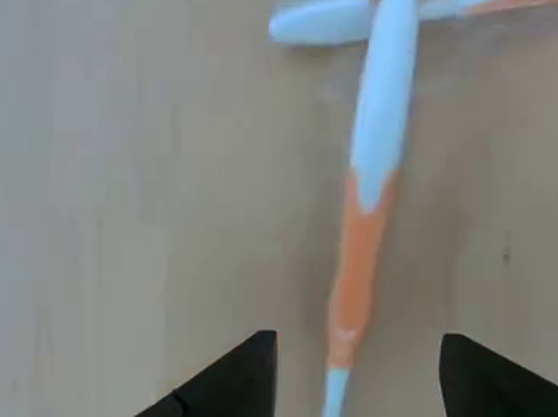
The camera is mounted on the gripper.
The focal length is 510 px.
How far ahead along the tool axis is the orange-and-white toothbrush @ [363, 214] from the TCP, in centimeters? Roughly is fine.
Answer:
5
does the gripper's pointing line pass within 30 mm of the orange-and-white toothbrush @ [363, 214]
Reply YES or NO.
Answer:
YES.
